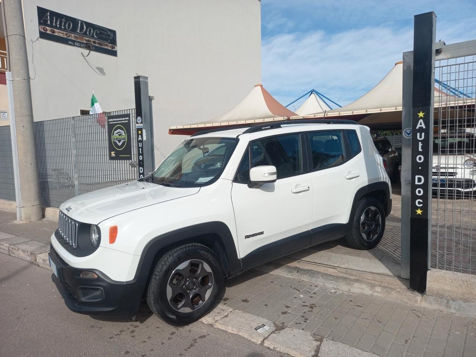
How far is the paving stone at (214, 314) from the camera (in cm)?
364.1
